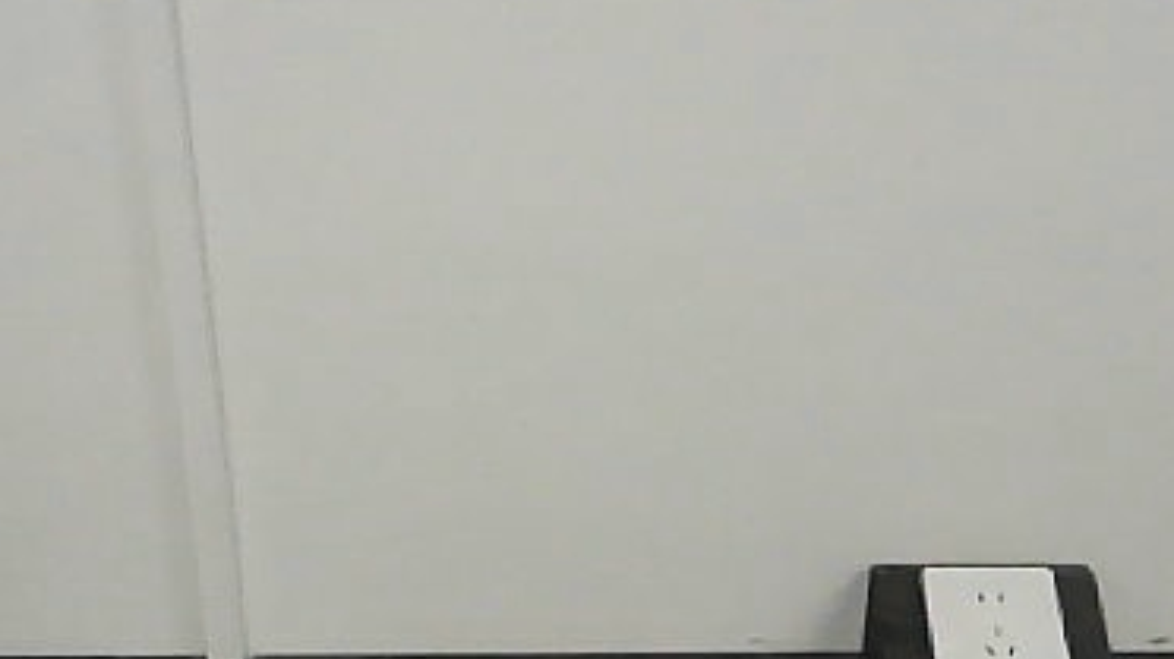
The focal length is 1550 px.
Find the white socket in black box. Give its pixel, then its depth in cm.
(942, 641), 98.8 cm
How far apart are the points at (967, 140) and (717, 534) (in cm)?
29.3
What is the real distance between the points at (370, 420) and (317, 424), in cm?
3.5
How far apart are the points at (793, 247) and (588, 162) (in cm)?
13.6
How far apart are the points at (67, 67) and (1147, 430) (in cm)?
70.4
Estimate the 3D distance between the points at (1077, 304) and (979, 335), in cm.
6.3
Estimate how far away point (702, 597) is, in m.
1.052
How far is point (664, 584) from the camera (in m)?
1.046
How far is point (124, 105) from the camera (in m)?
0.916
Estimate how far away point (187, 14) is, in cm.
89.4
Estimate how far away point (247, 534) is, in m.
1.025
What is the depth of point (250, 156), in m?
0.927
